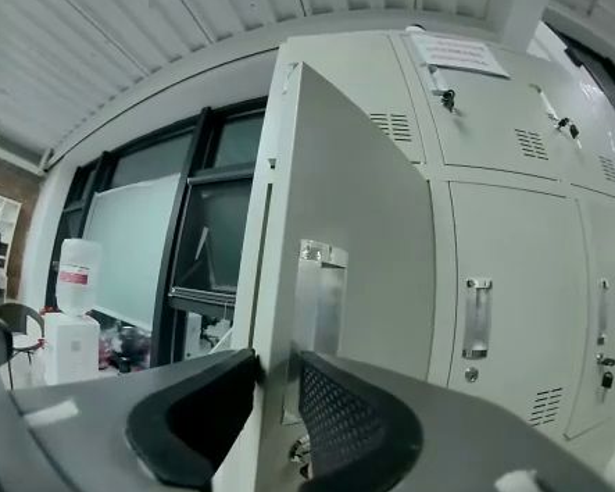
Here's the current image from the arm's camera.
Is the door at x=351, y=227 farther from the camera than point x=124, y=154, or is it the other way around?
point x=124, y=154
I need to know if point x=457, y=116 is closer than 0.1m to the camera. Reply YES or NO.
NO
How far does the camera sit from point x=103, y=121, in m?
about 1.456m
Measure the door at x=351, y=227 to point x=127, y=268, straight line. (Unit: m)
about 1.946m
